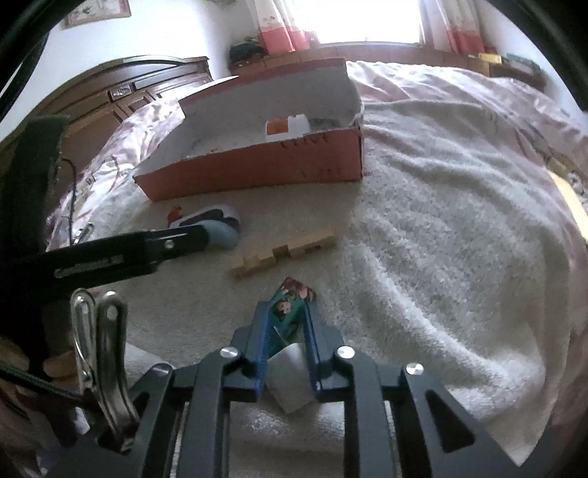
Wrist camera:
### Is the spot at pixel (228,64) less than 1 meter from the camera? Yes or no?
no

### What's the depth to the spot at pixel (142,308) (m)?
about 0.162 meters

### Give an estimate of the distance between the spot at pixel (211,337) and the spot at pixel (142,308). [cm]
about 8.4 centimeters

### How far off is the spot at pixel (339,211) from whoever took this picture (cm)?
about 17.7 centimeters

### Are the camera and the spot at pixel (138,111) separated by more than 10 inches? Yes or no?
yes

